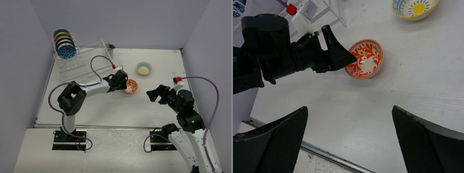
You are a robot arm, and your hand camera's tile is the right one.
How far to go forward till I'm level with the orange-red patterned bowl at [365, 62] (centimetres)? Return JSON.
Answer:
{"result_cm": 24.6}
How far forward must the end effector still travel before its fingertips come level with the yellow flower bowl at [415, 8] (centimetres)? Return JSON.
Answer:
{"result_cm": 33.8}
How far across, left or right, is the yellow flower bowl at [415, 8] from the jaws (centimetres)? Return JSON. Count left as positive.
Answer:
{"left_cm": -17.8}
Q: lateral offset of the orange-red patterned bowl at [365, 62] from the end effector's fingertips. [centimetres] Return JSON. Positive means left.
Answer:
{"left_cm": -4.3}
